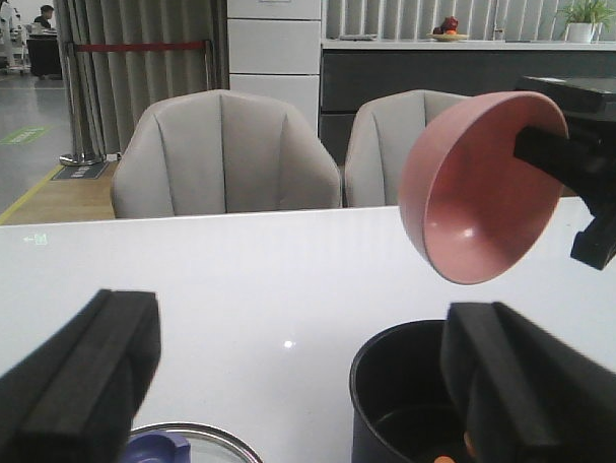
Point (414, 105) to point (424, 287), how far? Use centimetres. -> 68.7 centimetres
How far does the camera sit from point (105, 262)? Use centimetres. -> 70.7 centimetres
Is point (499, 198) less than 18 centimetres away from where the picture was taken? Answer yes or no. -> no
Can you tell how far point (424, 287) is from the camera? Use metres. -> 0.662 metres
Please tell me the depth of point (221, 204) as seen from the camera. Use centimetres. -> 116.1 centimetres
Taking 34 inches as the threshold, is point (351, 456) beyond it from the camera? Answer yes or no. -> no
